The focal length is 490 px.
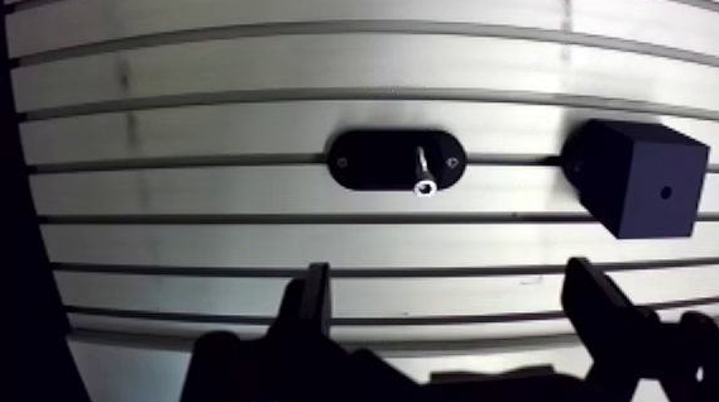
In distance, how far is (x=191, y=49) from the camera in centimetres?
33.9

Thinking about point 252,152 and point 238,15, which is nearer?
point 238,15

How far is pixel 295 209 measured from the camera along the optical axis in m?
0.384

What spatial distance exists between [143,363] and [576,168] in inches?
17.22

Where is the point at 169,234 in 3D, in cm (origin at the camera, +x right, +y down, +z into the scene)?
(-16.3, 2.8, 39.4)

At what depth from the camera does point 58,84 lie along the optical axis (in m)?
0.345

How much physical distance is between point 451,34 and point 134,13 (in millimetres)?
243

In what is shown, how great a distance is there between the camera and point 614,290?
5.41 inches

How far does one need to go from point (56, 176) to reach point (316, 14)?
0.882 ft

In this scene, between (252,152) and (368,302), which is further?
(368,302)

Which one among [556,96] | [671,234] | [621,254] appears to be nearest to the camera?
[671,234]

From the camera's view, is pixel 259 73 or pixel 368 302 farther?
pixel 368 302

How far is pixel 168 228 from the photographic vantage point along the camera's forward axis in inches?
15.43

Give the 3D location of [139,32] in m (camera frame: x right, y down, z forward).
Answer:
(-0.170, -0.132, 0.332)

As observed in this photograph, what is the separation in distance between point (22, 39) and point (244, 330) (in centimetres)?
33.6

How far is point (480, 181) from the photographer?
1.235 ft

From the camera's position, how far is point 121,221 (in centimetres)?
39.4

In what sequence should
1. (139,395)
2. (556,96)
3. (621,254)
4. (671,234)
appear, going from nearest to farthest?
(671,234) < (556,96) < (621,254) < (139,395)

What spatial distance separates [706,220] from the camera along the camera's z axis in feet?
1.279

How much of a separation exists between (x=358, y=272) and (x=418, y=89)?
161 mm

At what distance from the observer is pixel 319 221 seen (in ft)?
1.283

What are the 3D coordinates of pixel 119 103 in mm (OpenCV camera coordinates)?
(-197, -82, 358)

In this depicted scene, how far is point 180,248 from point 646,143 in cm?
37.7
